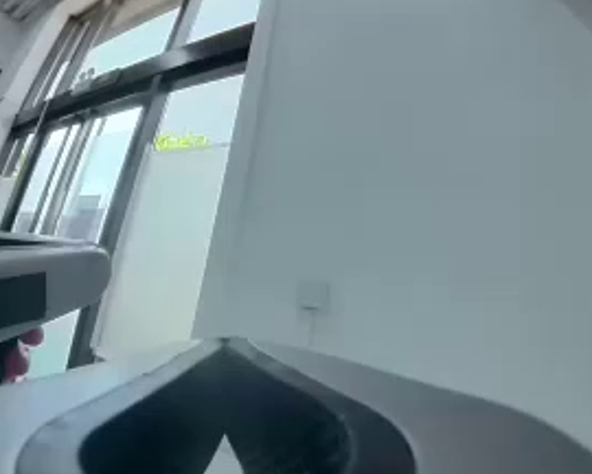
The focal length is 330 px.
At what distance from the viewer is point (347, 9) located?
117.5 centimetres

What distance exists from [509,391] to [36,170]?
335.3 cm

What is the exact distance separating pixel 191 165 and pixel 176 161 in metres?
0.134

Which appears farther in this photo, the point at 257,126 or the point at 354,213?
the point at 257,126

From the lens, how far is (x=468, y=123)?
0.912 m

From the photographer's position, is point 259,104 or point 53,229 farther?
point 53,229

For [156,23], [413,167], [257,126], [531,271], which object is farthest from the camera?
[156,23]

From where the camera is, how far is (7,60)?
3.032 meters

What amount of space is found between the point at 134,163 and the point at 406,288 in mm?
1670

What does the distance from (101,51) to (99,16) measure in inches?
33.43

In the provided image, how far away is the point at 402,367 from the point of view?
0.836 m

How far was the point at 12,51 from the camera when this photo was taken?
306.7cm

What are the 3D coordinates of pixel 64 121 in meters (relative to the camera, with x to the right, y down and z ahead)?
(-2.048, -0.974, 2.366)

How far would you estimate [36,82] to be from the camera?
9.423 ft

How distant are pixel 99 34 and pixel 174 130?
2181 millimetres

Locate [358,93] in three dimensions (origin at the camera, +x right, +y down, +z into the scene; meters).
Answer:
(0.226, -0.479, 1.065)

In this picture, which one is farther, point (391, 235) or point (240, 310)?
point (240, 310)

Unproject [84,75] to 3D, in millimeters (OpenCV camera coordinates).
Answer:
(-1870, -1401, 2324)

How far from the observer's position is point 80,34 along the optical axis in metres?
2.915

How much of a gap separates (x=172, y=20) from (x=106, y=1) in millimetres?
1719

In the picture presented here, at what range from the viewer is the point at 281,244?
1039mm

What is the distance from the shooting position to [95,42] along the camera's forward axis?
2689mm

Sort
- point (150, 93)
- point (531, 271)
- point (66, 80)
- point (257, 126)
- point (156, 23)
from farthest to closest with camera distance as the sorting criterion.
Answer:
point (66, 80)
point (156, 23)
point (150, 93)
point (257, 126)
point (531, 271)
